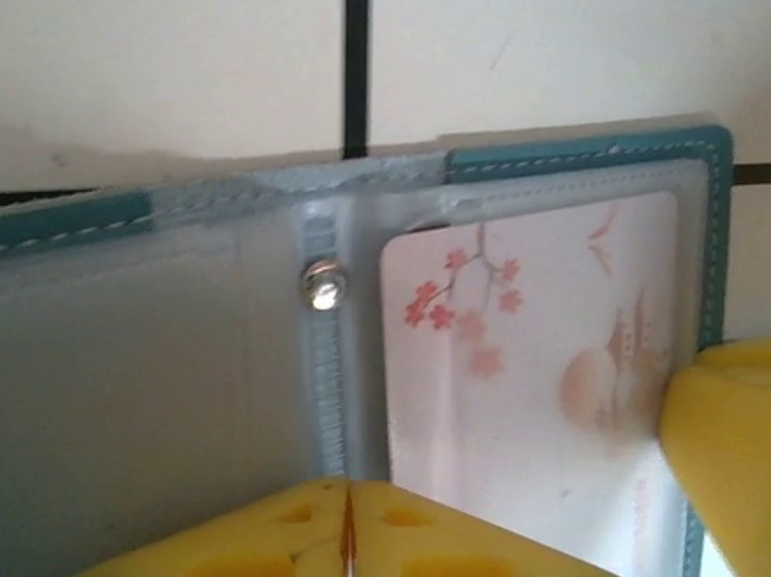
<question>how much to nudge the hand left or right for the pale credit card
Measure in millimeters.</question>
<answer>right by 31</answer>
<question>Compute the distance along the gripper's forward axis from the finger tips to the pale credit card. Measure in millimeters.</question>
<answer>26</answer>
